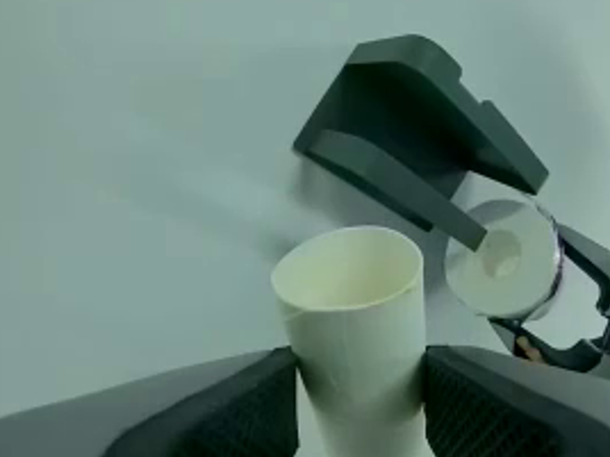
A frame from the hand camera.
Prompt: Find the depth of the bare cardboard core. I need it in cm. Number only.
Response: 26.2

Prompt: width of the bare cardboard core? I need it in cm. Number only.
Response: 9.6

